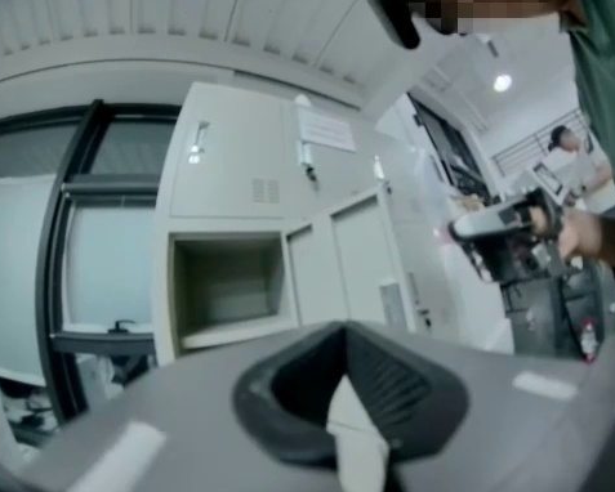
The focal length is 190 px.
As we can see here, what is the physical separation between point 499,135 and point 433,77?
3.301 meters

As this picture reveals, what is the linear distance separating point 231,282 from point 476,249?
757 mm

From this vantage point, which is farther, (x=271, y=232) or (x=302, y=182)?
(x=302, y=182)

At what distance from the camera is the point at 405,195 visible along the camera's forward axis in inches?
26.51

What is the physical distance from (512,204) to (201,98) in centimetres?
72.5

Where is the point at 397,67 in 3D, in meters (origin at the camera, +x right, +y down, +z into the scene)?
(0.636, -1.369, 1.018)

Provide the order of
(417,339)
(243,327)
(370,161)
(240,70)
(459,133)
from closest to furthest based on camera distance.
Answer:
1. (417,339)
2. (243,327)
3. (370,161)
4. (240,70)
5. (459,133)

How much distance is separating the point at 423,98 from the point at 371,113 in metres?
3.324

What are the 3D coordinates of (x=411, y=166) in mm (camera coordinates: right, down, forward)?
(473, -365, 760)

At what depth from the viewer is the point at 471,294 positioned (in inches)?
25.41

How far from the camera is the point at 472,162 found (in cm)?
370.4

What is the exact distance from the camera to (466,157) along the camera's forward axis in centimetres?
359.8

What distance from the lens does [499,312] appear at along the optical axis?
2.364 ft

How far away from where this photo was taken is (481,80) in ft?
8.787

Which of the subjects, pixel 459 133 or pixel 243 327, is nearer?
pixel 243 327

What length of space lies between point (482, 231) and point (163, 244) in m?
0.508

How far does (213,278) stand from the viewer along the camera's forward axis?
71.8 cm

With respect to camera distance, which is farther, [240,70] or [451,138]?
[451,138]

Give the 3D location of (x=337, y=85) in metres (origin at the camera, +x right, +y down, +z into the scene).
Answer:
(0.197, -1.322, 1.281)

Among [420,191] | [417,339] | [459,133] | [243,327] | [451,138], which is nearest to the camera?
[417,339]

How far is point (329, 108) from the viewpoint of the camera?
4.358 feet

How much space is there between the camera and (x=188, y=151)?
407 mm

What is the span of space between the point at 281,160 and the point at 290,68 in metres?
1.246
